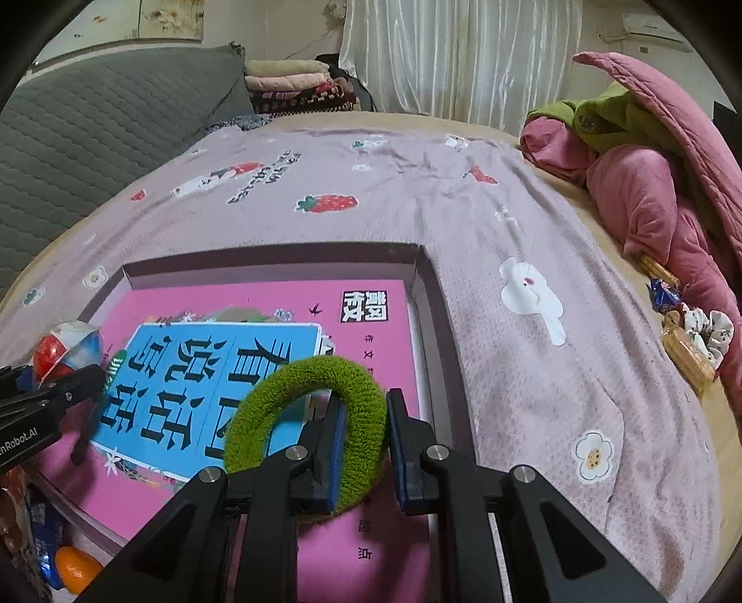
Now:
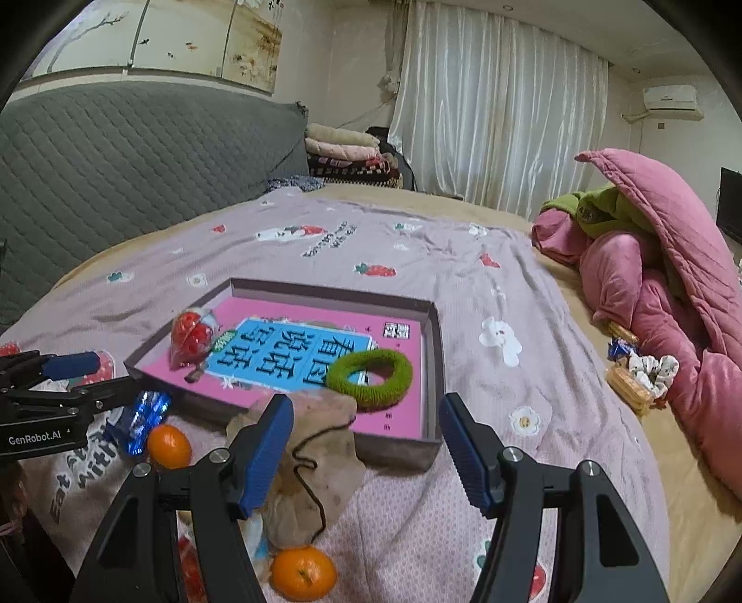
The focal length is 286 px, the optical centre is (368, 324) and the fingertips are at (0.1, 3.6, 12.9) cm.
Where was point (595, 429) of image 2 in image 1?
[670, 442]
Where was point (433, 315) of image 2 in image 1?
[424, 264]
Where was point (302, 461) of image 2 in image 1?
out of view
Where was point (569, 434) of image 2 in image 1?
[647, 463]
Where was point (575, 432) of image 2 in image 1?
[651, 453]
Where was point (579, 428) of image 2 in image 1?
[657, 447]
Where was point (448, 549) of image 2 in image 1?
out of view
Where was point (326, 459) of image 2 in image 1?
out of view
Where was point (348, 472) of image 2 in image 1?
out of view
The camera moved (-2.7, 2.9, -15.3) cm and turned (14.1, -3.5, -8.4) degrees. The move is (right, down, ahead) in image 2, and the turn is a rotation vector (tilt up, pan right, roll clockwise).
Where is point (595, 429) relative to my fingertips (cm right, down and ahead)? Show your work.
In image 1: (670, 442)
Lens distortion: too large to triangulate
Depth by eye ≈ 21.3 cm
Right of the camera ≈ 23.8 cm
Down from the camera ≈ 11.0 cm
Offset = (right, down, depth) - fingertips = (23.8, 11.0, 21.3) - (0.1, 3.6, 12.9) = (23.7, 7.4, 8.4) cm
Between the fingers? no
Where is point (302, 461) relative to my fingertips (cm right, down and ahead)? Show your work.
In image 1: out of view, so can't triangulate
Depth by eye ≈ 12.8 cm
Right of the camera ≈ -3.3 cm
Down from the camera ≈ 6.8 cm
Offset = (right, down, depth) - fingertips = (-3.3, 6.8, 12.8) - (0.1, 3.6, 12.9) = (-3.4, 3.2, -0.1) cm
Between the fingers? no
